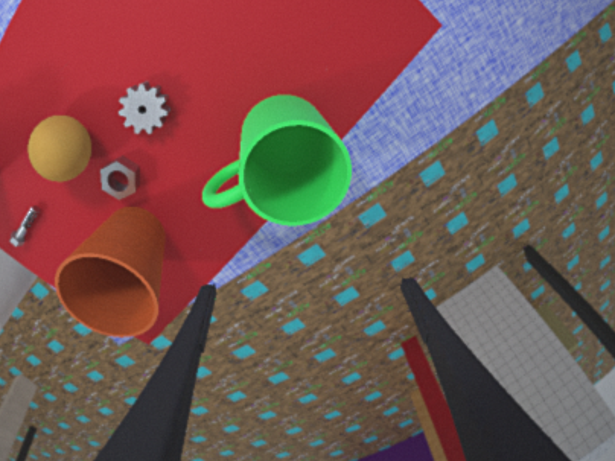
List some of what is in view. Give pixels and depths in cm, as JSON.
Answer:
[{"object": "cup", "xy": [110, 283], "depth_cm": 30.7}, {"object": "ball", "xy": [60, 148], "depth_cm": 23.2}, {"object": "bolt", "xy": [25, 227], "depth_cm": 30.1}, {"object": "gear", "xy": [139, 111], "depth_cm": 26.3}, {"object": "mug", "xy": [285, 165], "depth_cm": 31.7}, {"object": "nut", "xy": [117, 186], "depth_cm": 30.0}]

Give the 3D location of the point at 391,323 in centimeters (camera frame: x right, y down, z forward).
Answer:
(41.5, 45.8, 174.8)

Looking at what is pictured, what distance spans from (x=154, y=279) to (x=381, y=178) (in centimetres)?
22.0

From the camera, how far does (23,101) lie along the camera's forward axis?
0.25 metres

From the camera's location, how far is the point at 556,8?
0.902 feet

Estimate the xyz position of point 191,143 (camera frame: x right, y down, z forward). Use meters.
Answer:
(-0.100, -0.073, 0.298)

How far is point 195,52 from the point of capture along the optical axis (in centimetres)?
26.0

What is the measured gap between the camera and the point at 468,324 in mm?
1555

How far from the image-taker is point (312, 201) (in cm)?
26.8

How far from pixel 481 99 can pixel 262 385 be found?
1877 millimetres

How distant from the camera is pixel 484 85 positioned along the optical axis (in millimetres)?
309

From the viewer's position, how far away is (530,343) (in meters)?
1.29

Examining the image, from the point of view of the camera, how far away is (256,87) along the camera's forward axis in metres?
0.28
